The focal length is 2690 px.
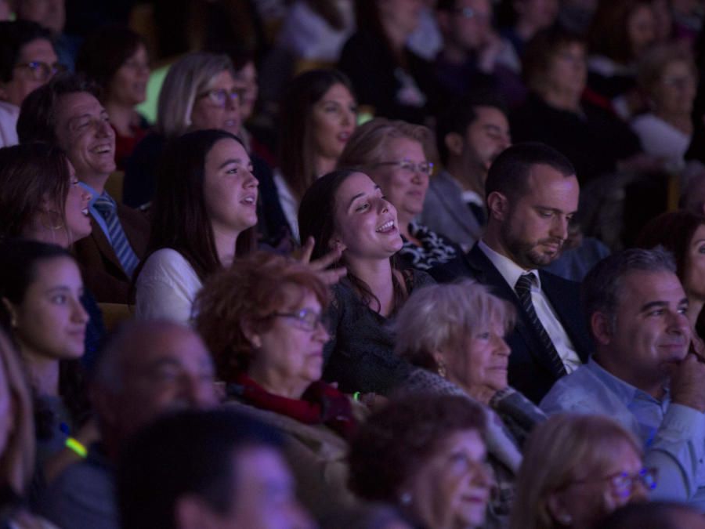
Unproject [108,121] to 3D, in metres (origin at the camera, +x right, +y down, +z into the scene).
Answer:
(-0.75, -0.44, 8.27)

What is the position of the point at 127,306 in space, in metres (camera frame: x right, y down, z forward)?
(-0.59, 0.11, 7.09)

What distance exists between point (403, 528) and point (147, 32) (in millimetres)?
9695

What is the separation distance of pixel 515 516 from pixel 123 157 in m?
4.93

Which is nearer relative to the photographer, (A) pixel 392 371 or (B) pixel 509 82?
(A) pixel 392 371

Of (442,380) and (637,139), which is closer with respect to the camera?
(442,380)

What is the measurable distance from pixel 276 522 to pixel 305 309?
6.28ft

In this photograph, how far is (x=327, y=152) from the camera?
9813 millimetres

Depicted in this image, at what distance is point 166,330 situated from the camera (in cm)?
460

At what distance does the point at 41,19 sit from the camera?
35.2ft

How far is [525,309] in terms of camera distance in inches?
301

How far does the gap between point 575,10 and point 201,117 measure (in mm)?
6652

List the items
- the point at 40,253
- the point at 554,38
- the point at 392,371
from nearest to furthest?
the point at 40,253, the point at 392,371, the point at 554,38

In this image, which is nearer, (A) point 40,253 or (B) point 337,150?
(A) point 40,253

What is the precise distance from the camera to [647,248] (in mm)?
8179

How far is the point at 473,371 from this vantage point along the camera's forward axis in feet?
20.1

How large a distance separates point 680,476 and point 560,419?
93 cm

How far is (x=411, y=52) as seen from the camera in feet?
43.3

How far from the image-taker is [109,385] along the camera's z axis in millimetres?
4547

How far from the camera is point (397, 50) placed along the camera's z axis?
42.2 ft

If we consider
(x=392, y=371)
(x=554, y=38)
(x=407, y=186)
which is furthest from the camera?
(x=554, y=38)

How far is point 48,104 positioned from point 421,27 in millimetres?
6527

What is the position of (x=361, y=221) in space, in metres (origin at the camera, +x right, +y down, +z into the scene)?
(0.02, -0.12, 7.21)
